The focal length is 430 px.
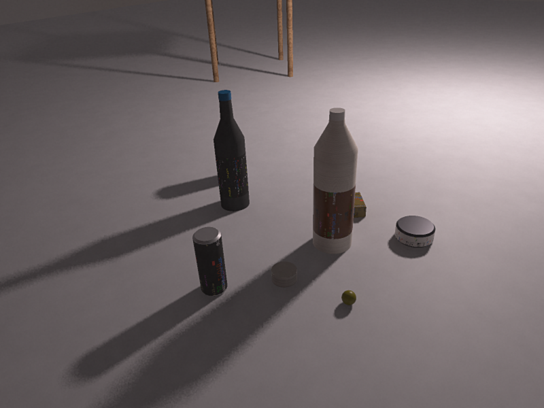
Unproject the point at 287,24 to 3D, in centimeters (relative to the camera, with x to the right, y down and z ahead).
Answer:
(7.7, -86.4, 207.2)

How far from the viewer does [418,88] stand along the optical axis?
1.952 m

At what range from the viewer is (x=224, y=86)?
2.097 m

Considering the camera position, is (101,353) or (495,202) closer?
(101,353)

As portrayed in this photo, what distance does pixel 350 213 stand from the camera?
2.966 feet

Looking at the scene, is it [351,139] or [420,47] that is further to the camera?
[420,47]

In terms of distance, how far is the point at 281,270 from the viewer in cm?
86.5

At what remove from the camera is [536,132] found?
1464 millimetres

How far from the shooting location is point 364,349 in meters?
0.720

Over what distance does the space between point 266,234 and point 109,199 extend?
47.7cm

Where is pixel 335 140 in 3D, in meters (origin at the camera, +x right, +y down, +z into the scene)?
(0.122, -0.122, 0.821)

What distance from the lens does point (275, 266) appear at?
876mm

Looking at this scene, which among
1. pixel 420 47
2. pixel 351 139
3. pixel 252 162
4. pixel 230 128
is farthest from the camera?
pixel 420 47

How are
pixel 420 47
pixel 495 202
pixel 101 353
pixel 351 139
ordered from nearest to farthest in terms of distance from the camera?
pixel 101 353 < pixel 351 139 < pixel 495 202 < pixel 420 47

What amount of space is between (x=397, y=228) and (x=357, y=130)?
66.9 cm

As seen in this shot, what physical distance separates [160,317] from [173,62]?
2118mm

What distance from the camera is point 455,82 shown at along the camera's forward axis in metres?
2.000

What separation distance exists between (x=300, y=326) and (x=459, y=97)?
1.445 meters

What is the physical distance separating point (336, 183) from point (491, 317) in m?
0.370

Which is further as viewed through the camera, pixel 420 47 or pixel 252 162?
pixel 420 47

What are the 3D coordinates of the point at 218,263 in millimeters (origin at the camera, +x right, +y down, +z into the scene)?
(-100, 112, 806)

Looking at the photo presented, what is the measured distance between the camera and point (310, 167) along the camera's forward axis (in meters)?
1.308

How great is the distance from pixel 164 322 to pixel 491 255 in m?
0.687
